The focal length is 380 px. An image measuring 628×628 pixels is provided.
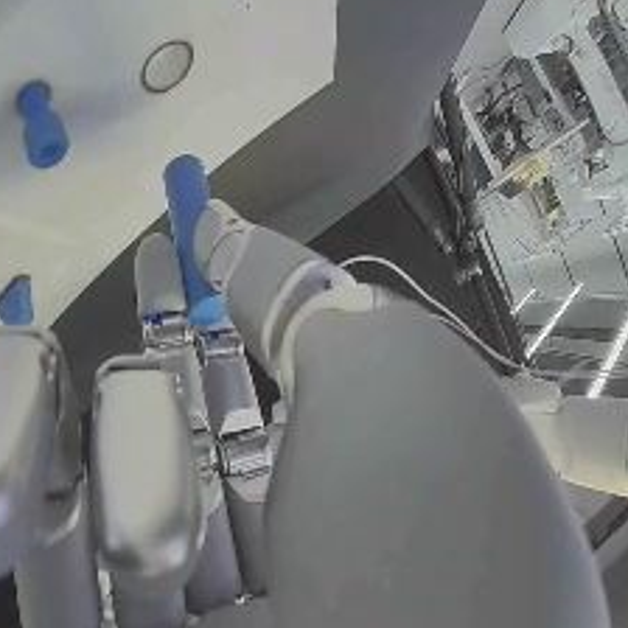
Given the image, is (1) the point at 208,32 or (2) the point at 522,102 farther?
(2) the point at 522,102

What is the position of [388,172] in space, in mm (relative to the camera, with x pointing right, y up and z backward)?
(116, 180, -582)

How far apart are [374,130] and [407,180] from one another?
0.33 meters

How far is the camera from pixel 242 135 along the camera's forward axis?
222mm

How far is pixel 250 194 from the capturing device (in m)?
0.32

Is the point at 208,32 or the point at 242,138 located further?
the point at 242,138

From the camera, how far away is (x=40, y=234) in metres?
0.15

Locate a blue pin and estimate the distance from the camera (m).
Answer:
(43,124), 0.090 m

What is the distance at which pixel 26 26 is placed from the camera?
0.08 m

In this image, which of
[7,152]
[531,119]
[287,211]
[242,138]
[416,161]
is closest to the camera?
[7,152]

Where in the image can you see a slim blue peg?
(186,234)

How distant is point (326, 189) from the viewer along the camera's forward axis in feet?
1.48

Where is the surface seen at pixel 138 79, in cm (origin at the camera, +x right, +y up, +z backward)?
(-6.5, 7.2, -12.6)

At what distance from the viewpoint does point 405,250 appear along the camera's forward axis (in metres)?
0.67

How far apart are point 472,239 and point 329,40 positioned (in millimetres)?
546

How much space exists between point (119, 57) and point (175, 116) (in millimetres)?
49

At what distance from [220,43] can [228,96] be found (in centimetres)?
3.6

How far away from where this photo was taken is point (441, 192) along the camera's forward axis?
698mm

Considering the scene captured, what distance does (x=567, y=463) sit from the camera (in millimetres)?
379
